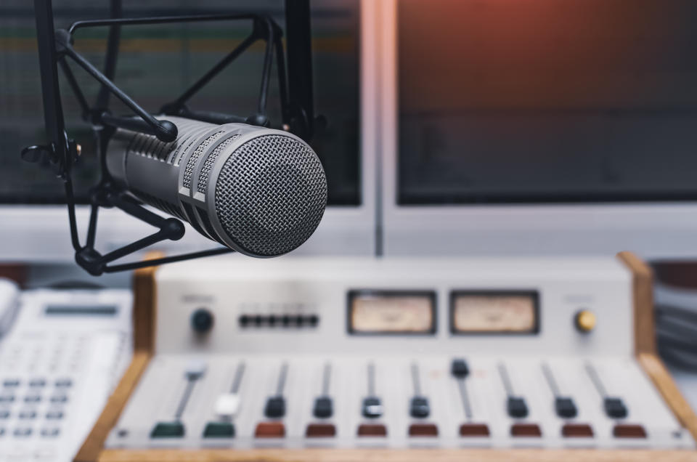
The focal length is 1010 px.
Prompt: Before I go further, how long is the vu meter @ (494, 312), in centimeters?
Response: 7.6 cm

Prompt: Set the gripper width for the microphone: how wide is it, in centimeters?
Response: 6.4 cm

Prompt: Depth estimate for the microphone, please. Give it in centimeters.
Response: 53.6 cm

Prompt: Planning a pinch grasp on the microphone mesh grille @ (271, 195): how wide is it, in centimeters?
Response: 6.6 cm

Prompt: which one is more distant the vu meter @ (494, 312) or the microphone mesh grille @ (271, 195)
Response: the vu meter

